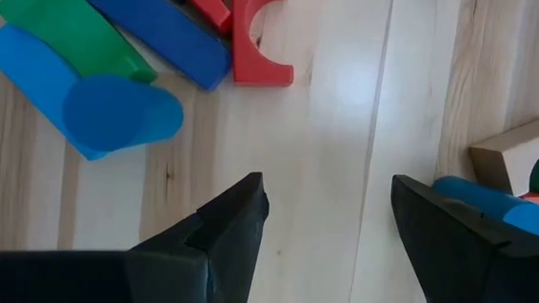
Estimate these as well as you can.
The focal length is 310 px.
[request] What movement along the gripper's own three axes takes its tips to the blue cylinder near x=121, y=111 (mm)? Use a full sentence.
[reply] I can touch the blue cylinder near x=121, y=111 with my fingertips by moving 80 mm to the left, 22 mm up and 18 mm forward.
